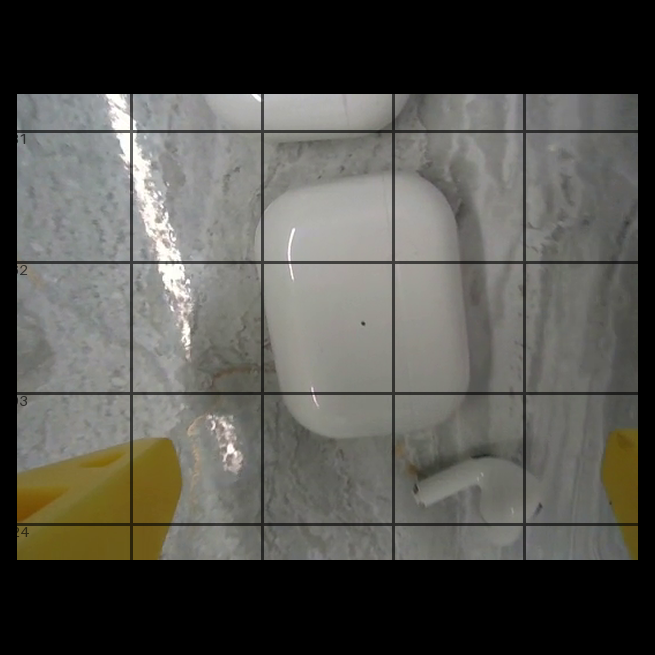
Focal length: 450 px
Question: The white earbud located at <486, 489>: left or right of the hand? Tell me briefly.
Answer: Confirmed: right.

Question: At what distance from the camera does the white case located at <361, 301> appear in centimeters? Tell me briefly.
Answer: Around 9.5 cm.

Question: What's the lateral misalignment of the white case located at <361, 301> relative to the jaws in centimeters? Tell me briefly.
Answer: Should be 0.6 cm to the left.

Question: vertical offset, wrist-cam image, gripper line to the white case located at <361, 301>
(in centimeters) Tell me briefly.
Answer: I'd say 2.8 cm up.

